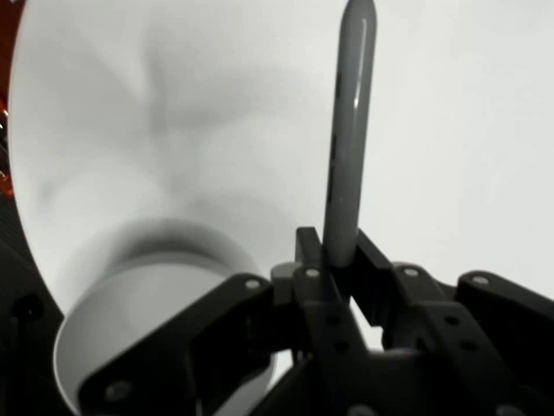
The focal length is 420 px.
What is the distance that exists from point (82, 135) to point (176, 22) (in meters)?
0.110

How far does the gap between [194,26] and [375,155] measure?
179 millimetres

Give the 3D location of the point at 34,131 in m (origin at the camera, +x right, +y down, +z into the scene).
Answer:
(-0.183, -0.058, 0.309)

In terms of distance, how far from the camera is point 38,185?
32.2cm

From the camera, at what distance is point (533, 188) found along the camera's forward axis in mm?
405

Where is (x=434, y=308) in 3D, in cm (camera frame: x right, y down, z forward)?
(3.8, 2.4, 10.4)

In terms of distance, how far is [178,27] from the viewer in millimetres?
304

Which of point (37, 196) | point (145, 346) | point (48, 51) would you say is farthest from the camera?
point (37, 196)

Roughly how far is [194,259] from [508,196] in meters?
0.293

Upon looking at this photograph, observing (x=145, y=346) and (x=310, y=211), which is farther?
(x=310, y=211)

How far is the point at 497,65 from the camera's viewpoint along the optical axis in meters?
0.355

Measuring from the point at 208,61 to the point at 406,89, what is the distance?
0.161 metres

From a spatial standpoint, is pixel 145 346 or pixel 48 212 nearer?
pixel 145 346

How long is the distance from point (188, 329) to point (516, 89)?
1.205 ft

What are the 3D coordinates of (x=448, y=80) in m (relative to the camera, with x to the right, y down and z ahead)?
(0.139, -0.104, 0.353)

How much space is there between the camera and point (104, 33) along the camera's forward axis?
0.971ft

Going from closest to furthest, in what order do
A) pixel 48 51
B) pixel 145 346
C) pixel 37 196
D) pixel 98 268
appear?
pixel 145 346
pixel 48 51
pixel 37 196
pixel 98 268

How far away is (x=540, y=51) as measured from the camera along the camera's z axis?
14.01 inches

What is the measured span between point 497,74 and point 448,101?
44mm

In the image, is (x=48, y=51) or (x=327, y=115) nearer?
(x=48, y=51)

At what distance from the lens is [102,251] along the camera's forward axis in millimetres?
351

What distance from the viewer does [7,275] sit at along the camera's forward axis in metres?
1.102

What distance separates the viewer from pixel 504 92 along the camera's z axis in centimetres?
36.5
